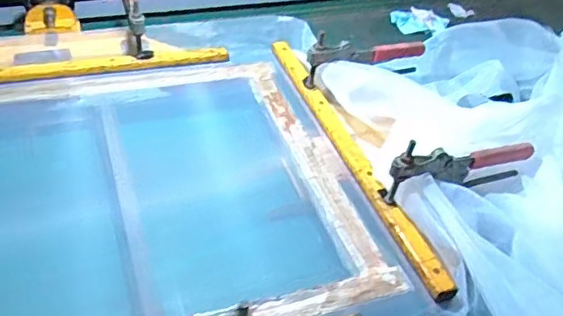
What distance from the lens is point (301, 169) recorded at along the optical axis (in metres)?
0.80

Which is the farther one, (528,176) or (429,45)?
(429,45)

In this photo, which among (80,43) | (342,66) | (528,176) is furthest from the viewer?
(80,43)

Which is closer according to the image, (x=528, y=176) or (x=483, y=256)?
(x=483, y=256)

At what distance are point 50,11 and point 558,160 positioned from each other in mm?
928

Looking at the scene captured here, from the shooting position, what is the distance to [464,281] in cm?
65.8

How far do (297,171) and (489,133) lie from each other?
0.28m

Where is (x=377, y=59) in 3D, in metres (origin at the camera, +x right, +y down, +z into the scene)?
(0.167, -0.170, 0.932)

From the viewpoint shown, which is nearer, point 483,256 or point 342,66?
point 483,256

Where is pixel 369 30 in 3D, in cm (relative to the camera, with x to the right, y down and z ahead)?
(20.5, -29.8, 125.3)

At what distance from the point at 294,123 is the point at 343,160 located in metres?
0.11

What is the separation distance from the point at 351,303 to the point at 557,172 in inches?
13.59

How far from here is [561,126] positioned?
0.78 metres

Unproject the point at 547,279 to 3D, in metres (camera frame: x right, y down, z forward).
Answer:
(0.315, 0.144, 0.641)

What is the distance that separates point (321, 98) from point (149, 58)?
0.31 meters

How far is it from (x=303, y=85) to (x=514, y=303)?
478mm

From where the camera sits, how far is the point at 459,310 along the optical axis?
65.0 cm

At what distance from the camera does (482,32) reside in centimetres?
106.6

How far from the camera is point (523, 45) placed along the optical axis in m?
1.04

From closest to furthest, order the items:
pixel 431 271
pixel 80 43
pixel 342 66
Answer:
pixel 431 271
pixel 342 66
pixel 80 43

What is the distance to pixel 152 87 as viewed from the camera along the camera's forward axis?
904 millimetres

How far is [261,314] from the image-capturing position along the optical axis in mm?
604

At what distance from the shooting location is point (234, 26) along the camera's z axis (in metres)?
1.01
